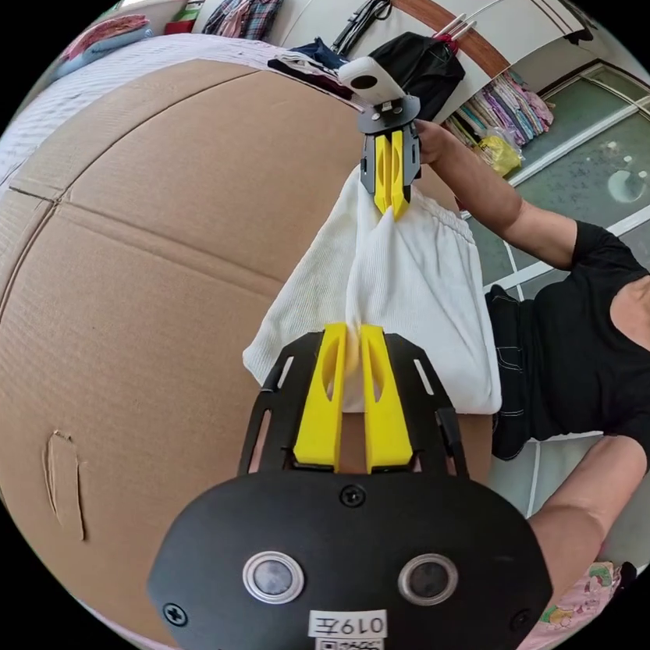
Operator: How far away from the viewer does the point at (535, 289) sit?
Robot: About 125 cm
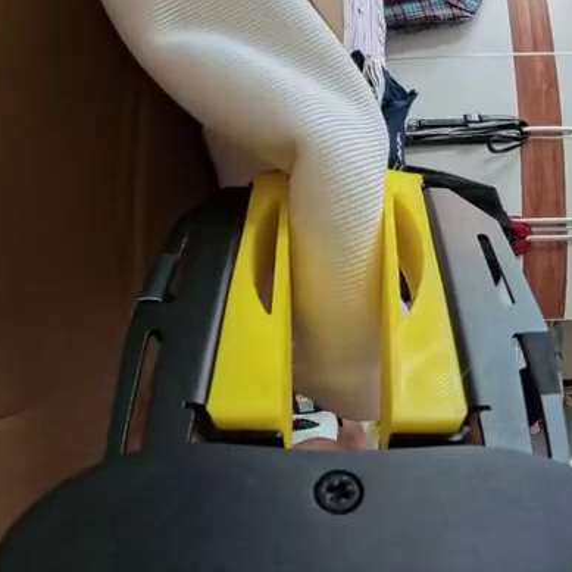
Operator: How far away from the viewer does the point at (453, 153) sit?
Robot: About 243 cm
